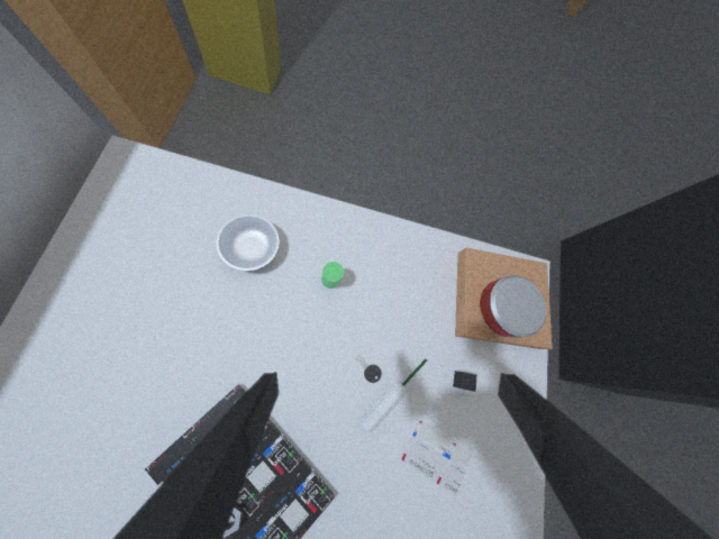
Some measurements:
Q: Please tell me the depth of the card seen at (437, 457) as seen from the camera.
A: Somewhere near 15.1 in.
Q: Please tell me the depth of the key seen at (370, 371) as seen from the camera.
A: Somewhere near 15.5 in.
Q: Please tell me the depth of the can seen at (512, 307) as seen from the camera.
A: Somewhere near 15.4 in.
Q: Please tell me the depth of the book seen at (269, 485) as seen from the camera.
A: Somewhere near 13.0 in.
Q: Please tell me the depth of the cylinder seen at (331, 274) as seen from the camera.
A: Somewhere near 14.8 in.
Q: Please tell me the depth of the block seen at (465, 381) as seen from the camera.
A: Somewhere near 15.5 in.
